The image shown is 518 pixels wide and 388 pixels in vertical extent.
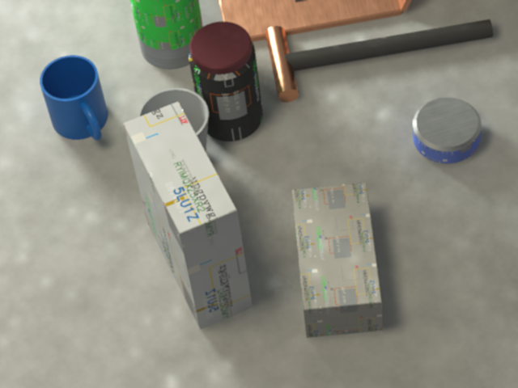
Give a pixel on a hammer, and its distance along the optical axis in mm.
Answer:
(360,50), 2046 mm

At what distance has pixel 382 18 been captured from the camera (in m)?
2.102

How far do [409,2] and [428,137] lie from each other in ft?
0.766

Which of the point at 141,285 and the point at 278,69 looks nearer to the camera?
the point at 141,285

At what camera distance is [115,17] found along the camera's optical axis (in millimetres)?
2143

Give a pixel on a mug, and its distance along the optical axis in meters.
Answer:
[72,85], 2.047 meters

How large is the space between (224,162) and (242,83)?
12.3 centimetres

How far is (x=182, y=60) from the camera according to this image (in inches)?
81.55

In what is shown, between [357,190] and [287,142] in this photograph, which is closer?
[357,190]

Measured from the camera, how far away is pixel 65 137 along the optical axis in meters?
2.029

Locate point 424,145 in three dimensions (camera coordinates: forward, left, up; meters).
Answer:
(1.943, -0.206, 0.061)

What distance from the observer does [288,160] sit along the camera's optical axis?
78.03 inches

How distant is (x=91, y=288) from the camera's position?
189.6 centimetres

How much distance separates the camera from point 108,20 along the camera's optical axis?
2141 mm

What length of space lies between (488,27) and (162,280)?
55.2 centimetres

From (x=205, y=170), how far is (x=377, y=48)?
0.421m

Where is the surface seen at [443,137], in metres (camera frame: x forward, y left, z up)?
(1.940, -0.228, 0.070)

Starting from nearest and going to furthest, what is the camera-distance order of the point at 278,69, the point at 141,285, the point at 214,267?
the point at 214,267 → the point at 141,285 → the point at 278,69

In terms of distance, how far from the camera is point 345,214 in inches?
72.80
